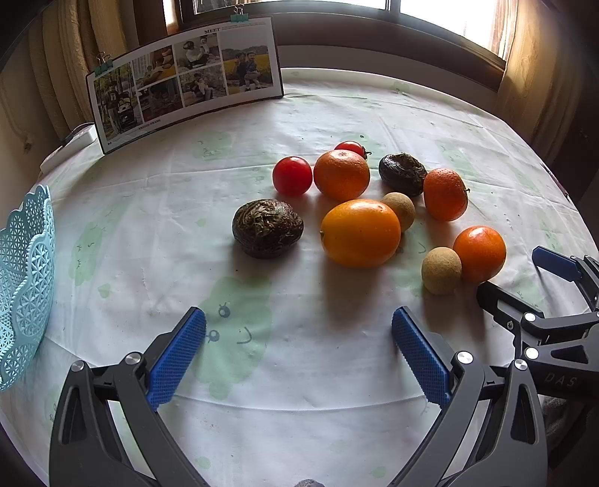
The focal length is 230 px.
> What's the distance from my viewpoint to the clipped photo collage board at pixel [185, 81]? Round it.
~9 inches
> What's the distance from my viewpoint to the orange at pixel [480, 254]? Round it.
~4 inches
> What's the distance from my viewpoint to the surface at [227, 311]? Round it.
~5 inches
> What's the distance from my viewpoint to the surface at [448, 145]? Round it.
~9 inches
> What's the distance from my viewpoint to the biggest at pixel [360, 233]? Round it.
~4 inches
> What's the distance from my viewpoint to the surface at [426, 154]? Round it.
~8 inches
